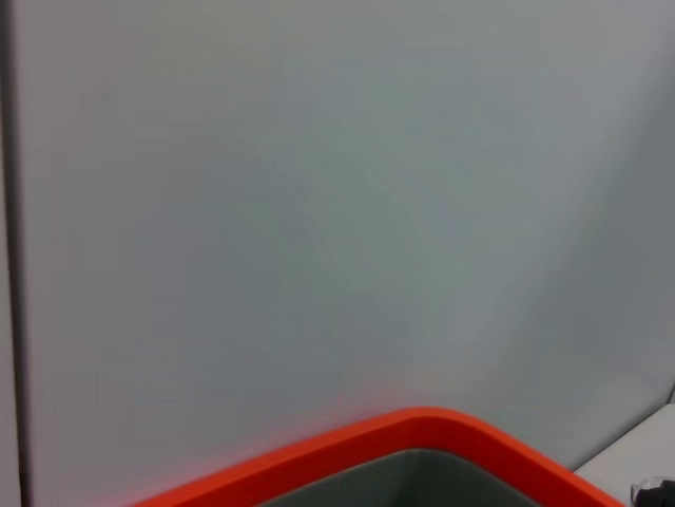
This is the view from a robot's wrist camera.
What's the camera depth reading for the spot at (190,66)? About 22.9 cm
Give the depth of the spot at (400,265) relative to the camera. About 34.8 cm
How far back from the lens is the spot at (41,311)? About 22.7 cm
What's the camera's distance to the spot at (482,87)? About 33.7 cm
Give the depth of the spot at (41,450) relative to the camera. About 24.7 cm
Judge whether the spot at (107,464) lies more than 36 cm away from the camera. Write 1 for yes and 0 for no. 0
